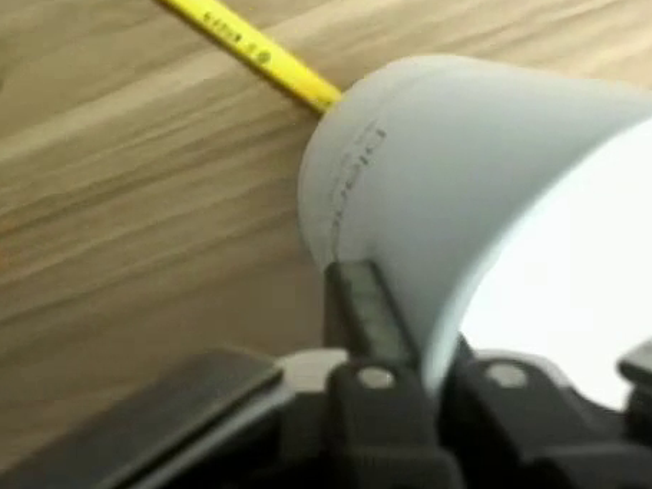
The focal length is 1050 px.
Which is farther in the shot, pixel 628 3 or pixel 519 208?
pixel 628 3

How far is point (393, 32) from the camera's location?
0.287 meters

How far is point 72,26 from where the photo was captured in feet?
0.887

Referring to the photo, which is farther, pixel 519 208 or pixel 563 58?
pixel 563 58

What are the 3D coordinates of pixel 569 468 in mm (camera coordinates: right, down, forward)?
(23, 22, 105)

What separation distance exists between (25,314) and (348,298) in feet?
0.564

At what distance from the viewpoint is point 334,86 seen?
28.7cm

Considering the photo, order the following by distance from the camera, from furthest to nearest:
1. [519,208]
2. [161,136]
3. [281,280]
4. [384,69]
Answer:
[281,280], [161,136], [384,69], [519,208]

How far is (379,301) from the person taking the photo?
6.15 inches

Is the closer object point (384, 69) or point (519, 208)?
point (519, 208)

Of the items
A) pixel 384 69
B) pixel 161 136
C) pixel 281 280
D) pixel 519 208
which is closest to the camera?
pixel 519 208

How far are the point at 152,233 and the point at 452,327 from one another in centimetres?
17.3

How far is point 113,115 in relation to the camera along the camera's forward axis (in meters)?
0.283

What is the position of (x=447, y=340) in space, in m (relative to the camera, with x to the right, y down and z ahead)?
(0.016, 0.012, 0.140)

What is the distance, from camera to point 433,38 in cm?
29.0

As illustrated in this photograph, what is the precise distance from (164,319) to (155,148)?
5.4 cm

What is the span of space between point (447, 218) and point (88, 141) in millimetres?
156

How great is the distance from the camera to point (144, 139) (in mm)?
287

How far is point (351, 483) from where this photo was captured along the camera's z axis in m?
0.101

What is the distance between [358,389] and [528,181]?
0.119 ft

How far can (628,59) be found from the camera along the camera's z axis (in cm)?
30.3

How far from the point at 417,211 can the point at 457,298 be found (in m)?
0.029

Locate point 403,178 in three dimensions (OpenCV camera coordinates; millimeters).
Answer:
(13, -11, 180)
